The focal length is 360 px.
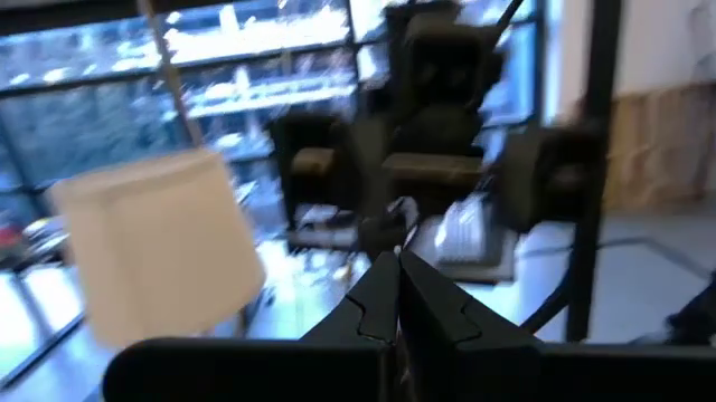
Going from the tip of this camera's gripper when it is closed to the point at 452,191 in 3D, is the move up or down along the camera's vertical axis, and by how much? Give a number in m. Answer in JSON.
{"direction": "up", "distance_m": 0.027}

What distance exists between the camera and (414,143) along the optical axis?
0.725ft

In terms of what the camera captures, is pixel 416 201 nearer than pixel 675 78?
Yes

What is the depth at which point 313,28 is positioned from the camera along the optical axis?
3040mm

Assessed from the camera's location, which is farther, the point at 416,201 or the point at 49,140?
the point at 49,140

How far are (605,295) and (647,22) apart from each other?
2190mm

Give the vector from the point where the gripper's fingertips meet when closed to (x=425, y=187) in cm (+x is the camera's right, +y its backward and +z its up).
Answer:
(3.0, -11.5, 3.0)

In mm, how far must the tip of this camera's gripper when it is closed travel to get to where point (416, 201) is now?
132

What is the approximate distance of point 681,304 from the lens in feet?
6.929

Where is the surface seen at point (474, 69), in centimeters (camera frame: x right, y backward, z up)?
(6.8, -21.5, 8.0)

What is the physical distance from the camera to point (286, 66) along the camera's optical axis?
3.121 meters

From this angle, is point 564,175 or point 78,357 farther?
point 78,357

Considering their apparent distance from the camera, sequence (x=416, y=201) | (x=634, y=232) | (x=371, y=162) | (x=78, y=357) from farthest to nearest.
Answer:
(x=634, y=232)
(x=78, y=357)
(x=416, y=201)
(x=371, y=162)

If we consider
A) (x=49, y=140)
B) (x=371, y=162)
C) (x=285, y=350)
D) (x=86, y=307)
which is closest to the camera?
(x=285, y=350)

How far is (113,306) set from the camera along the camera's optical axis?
0.444 m

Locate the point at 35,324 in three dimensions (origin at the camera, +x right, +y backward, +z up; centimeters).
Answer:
(-232.0, -255.1, -85.4)

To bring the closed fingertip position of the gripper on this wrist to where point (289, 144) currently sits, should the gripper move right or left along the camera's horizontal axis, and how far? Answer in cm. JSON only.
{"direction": "left", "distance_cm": 5.4}

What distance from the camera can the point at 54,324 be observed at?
8.644 ft

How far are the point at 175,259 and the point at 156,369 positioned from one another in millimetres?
463

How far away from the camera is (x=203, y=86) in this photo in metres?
3.150

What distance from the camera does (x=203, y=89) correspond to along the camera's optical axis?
3.159 meters

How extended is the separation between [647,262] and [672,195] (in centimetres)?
122.0

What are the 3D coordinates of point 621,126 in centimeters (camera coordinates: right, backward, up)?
(224.5, -309.4, 67.4)

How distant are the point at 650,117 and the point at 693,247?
1.142 metres

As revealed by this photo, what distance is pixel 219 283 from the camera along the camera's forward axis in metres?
0.480

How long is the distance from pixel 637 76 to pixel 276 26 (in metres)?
3.020

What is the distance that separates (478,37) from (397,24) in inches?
3.13
